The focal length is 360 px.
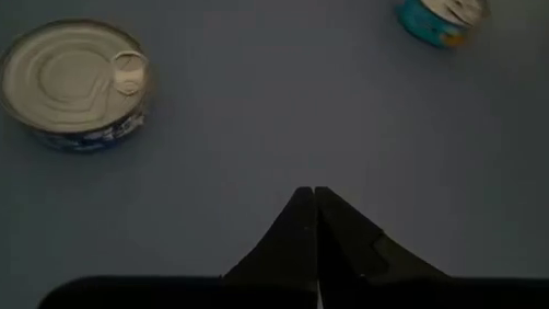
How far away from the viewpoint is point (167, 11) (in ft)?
0.96

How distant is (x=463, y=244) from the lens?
0.868 feet

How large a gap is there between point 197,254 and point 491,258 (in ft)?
0.70

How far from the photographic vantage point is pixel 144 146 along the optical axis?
24.1 centimetres

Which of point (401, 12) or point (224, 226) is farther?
point (401, 12)

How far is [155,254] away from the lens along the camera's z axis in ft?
0.71

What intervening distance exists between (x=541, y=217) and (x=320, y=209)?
29.5 centimetres

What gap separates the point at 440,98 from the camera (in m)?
0.32

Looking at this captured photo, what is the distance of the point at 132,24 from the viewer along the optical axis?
279 mm

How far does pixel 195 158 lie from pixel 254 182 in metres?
0.04

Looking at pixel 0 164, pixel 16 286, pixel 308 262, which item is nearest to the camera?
pixel 308 262

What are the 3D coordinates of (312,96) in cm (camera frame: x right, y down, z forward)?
(3.1, -4.7, 28.9)

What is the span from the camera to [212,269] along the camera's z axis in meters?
0.22

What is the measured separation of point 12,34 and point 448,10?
366 mm

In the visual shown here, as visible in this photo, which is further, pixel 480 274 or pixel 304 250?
pixel 480 274

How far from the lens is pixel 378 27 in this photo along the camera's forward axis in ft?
1.12

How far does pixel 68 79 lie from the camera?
0.21m

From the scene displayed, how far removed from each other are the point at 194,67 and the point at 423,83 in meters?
0.21

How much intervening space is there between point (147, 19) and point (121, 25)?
0.067 feet

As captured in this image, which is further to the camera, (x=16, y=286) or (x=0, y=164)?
(x=0, y=164)

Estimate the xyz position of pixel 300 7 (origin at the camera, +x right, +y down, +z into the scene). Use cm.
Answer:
(2.4, -13.9, 32.9)

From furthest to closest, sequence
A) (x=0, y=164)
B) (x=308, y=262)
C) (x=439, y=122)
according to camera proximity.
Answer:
(x=439, y=122), (x=0, y=164), (x=308, y=262)

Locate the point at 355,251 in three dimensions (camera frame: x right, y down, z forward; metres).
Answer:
(0.015, 0.018, 0.067)
